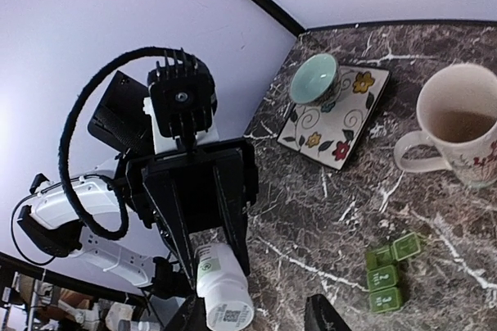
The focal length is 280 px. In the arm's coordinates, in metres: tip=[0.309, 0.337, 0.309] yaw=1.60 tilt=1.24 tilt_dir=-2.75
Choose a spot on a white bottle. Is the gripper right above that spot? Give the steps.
White bottle: pixel (221, 278)
Spot straight below the gripper: (436, 310)
Offset right in the image ≈ -0.040 m
Offset up in the image ≈ 0.020 m
Image right, in the arm's axes = (cos(yaw), sin(yaw)) = (cos(1.60), sin(1.60)) = (-0.029, 1.000)
Image up, in the arm's axes = (-sin(yaw), cos(yaw)) = (-1.000, -0.029)
Move = offset right × image right + offset up × image up = -0.040 × (-0.029, 1.000) + 0.020 × (-1.000, -0.029) = (-0.019, -0.041) m
Target = tip + move = (0.309, 0.337) + (-0.019, -0.041) = (0.290, 0.296) m
Length of the move = √((-0.019)² + (-0.041)²) = 0.045 m
Lined up (within 0.02 m)? 0.045 ≥ 0.02, so no
